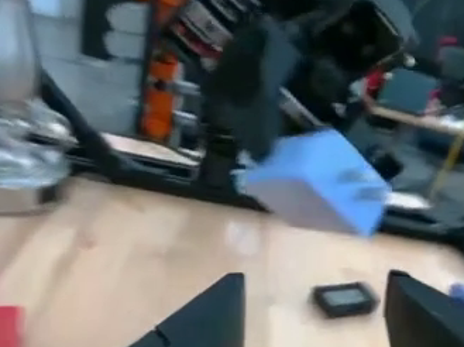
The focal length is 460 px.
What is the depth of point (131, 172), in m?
0.564
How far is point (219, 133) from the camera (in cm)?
58.3
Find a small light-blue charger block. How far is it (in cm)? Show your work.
Position in the image: (316, 184)
Edges: (274, 149), (377, 225)
Apparent span = √((377 − 274)² + (225 − 149)²) = 128 px
Physical span ≈ 6.2 cm
Distance = focal length × physical span / apparent span = 460 × 6.2 / 128 = 22.3 cm
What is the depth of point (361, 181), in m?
0.211
